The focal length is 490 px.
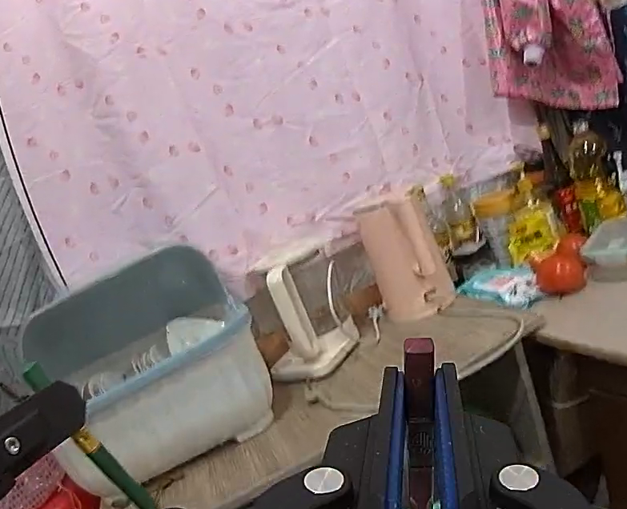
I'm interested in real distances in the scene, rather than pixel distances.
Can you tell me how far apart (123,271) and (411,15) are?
0.879 meters

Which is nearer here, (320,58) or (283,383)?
(283,383)

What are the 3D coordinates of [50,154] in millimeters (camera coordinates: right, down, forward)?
(-527, -192, 869)

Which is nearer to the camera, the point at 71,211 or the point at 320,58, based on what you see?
the point at 71,211

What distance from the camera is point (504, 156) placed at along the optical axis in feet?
3.905

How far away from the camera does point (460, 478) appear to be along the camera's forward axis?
0.077 m

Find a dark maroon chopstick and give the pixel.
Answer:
(421, 492)

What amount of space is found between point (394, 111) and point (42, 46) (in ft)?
2.620

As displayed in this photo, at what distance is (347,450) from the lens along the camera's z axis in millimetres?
90

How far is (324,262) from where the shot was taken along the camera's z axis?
0.942 metres

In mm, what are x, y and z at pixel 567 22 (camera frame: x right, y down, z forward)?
(569, -559, 965)

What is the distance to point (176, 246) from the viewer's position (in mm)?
832

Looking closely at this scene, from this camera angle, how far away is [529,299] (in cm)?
85.8

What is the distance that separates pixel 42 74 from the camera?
2.765 ft

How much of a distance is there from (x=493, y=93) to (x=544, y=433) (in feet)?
2.535

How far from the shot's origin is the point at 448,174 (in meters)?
1.139

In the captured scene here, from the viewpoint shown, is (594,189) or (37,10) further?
(594,189)

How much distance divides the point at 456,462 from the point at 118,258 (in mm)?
947
